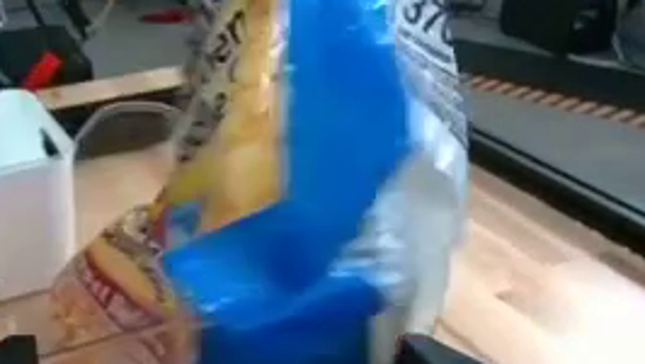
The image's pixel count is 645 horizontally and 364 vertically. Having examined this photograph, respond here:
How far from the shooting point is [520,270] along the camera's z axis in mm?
472

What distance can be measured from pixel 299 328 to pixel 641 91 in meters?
3.392

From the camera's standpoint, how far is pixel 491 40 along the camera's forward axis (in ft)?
12.898

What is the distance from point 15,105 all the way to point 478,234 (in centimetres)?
30.5

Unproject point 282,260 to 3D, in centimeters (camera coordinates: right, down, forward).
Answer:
(-0.6, 1.1, 10.9)

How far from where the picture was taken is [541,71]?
3514 millimetres

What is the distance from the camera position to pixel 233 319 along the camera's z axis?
0.353 ft

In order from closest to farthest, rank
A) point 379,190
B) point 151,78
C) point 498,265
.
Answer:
1. point 379,190
2. point 498,265
3. point 151,78

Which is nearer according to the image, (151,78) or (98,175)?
(98,175)

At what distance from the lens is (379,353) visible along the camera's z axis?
0.368ft

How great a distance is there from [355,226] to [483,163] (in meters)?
0.499

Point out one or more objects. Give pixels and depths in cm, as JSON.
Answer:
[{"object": "hanging packet", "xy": [321, 127], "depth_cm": 11.2}]

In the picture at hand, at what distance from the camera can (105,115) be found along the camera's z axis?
2.104 ft

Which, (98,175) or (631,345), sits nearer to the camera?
(631,345)

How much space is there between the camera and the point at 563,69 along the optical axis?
3.536 metres

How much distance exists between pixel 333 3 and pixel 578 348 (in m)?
0.333

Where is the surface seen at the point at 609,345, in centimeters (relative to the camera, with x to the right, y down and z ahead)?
(13.5, 8.0, 41.3)

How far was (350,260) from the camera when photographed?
0.356 ft
